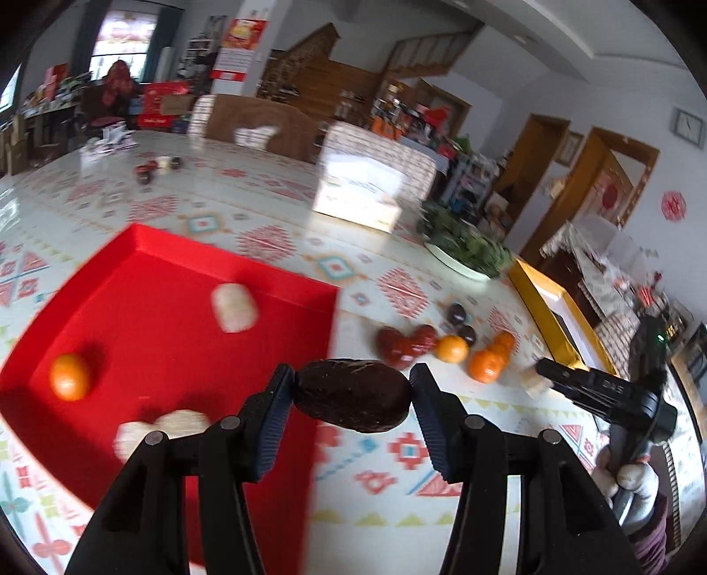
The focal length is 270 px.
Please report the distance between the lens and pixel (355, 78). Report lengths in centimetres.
313.7 cm
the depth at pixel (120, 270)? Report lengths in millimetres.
196 mm
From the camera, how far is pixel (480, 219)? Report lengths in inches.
137.1 in
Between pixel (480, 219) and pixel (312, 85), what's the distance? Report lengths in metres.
3.116 m
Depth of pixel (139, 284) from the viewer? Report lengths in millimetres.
198 mm
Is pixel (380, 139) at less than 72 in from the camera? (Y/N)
Y
